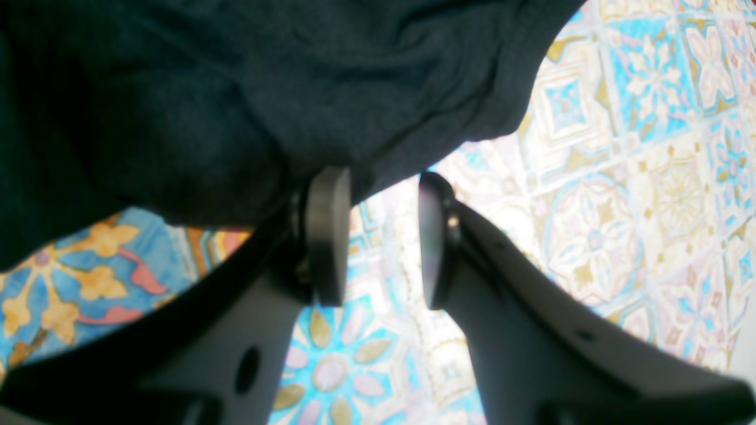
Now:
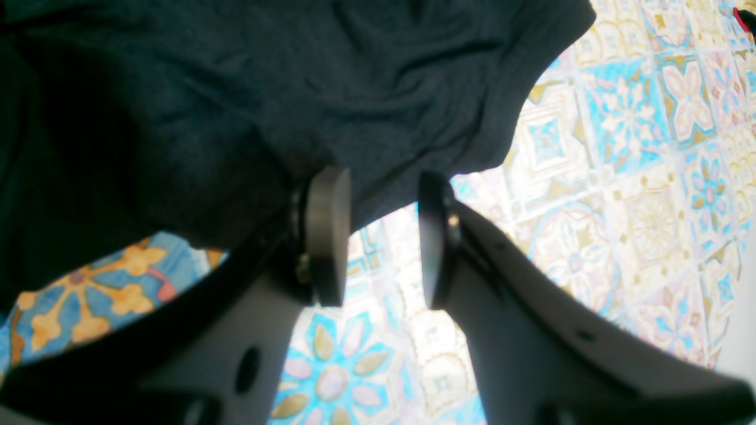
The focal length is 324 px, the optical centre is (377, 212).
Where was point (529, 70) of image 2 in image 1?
[548, 24]
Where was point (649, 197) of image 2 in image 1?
[675, 168]
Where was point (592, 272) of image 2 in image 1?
[613, 250]
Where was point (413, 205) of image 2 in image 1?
[417, 177]
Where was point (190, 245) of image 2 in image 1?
[166, 223]
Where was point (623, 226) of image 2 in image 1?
[648, 200]
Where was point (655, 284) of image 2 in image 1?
[679, 262]
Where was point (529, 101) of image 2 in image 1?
[547, 60]
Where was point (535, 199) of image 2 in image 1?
[552, 170]
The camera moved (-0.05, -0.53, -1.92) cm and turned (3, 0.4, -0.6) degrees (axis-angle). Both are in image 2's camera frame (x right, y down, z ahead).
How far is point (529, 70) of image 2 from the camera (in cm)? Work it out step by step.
Match in image 1: (548, 24)
Lens distortion: small
Corrected for the turn = (548, 24) rotated by (-3, -0.4, 0.6) degrees = (542, 48)
Shift in y = 48 - 70 = -22 px
Pixels from centre = 48 - 212 = -164 px
Depth = (focal length * move down - pixels from centre * move ahead) / shift = (324 * (-0.53) - (-164) * (-1.92)) / (-22) = (-171.72 - 314.88) / (-22) = -486.6 / (-22) = 22.1 cm
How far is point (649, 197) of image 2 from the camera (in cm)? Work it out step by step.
Match in image 1: (675, 168)
Lens distortion: small
Corrected for the turn = (675, 168) rotated by (-3, -0.4, 0.6) degrees = (670, 188)
Shift in x = 670 - 649 = 21 px
Pixels from centre = 670 - 377 = 293 px
Depth = (focal length * move right - pixels from centre * move ahead) / shift = (324 * (-0.05) - 293 * (-1.92)) / 21 = (-16.2 - (-562.56)) / 21 = 546.36 / 21 = 26.0 cm
